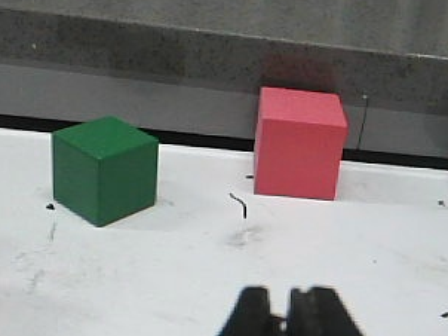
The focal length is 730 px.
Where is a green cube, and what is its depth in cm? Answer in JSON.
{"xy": [103, 158], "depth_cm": 44.0}
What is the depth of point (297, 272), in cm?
44.5
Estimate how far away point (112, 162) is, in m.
0.446
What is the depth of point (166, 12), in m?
0.565
